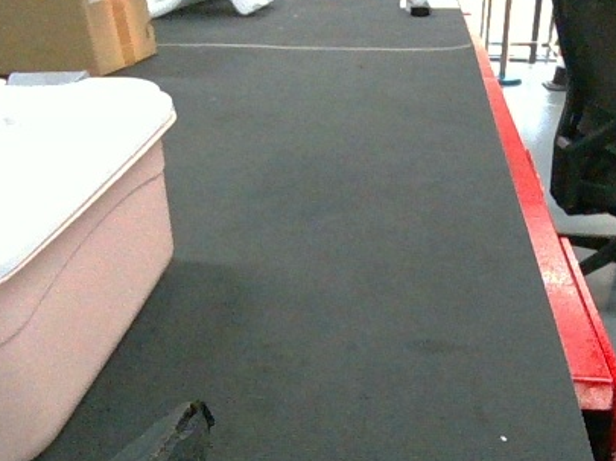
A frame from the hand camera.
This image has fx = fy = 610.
[request] The distance from the gripper fingertips to the box at x=22, y=346 is what? (Unit: millimeters)
[reply] 303 millimeters in a straight line.
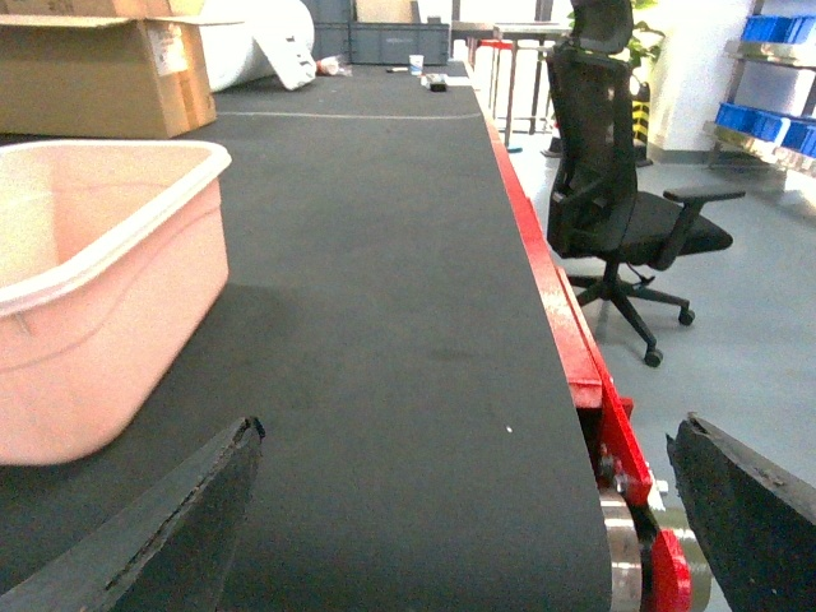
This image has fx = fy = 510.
[request] The distance from the gripper fingertips to the box is what? (Unit: millimeters)
[reply] 285 millimeters in a straight line.
